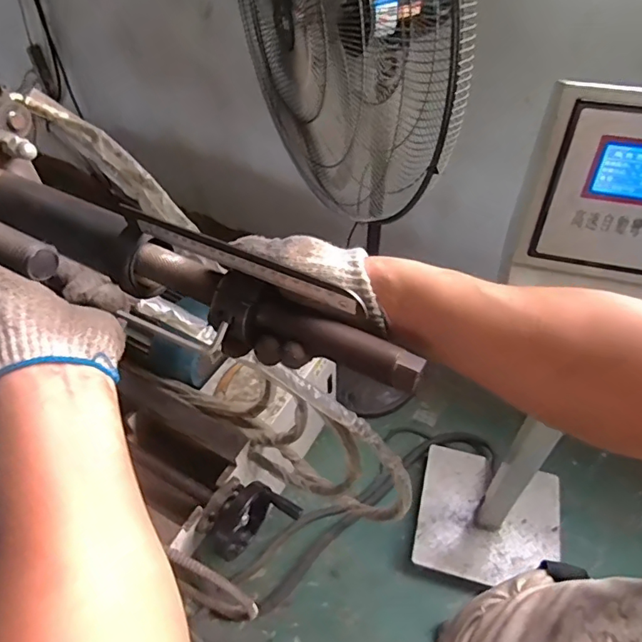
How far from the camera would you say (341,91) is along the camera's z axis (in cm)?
92.0

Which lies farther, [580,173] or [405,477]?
[405,477]

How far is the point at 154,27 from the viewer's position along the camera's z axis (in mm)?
1763

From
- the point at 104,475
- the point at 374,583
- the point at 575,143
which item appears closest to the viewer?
the point at 104,475

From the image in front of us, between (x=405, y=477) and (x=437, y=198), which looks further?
(x=437, y=198)

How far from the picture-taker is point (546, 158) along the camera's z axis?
706mm

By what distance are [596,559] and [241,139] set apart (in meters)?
1.844

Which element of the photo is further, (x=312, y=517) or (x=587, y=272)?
(x=312, y=517)

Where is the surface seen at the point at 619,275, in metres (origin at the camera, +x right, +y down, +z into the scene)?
(0.439, -0.067, 0.719)

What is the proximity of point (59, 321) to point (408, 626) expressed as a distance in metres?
1.362

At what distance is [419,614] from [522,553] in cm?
33.1

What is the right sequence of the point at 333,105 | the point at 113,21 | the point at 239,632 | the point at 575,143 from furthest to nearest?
1. the point at 113,21
2. the point at 239,632
3. the point at 333,105
4. the point at 575,143

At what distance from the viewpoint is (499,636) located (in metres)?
0.363

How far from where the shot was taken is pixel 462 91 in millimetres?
704

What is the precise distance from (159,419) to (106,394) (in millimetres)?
828

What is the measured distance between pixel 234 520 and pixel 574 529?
102.7cm

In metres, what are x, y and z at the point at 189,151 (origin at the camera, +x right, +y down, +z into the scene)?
(-0.569, -0.731, 2.114)

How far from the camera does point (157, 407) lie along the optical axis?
42.57 inches

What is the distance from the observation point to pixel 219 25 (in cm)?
165.4

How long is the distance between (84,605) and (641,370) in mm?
349

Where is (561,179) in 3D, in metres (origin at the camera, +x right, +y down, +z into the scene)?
(0.341, -0.200, 0.692)

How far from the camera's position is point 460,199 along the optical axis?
1.390 m

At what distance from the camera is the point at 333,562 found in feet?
4.636
